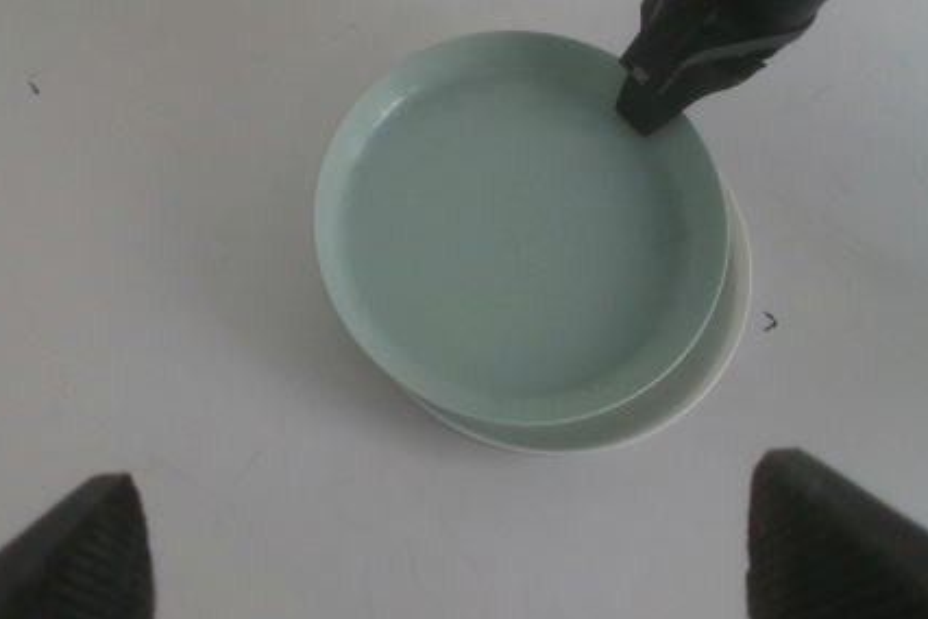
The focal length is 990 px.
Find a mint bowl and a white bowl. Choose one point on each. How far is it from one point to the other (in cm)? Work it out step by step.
Mint bowl: at (504, 221), depth ~ 43.8 cm
White bowl: at (724, 330), depth ~ 43.4 cm
Offset across the image ~ 10.7 cm
Depth offset = 43.8 - 43.4 = 0.4 cm
Distance = sqrt(offset across the image**2 + depth offset**2) = sqrt(10.7**2 + 0.4**2) = 10.7 cm
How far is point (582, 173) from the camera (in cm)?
44.3
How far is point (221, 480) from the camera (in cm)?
43.5
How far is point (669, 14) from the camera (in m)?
0.372
